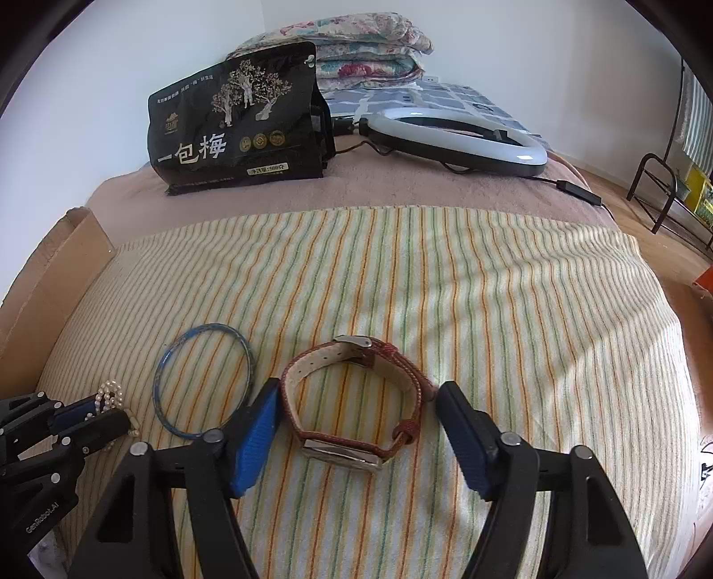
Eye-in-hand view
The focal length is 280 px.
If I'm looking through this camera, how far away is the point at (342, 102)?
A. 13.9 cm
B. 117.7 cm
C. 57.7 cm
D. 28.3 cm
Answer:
C. 57.7 cm
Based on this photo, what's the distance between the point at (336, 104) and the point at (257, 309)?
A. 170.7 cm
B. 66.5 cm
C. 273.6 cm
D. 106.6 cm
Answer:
B. 66.5 cm
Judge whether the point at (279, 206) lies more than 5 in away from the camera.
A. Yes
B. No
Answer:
A. Yes
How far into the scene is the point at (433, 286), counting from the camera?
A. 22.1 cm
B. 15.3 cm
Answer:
B. 15.3 cm
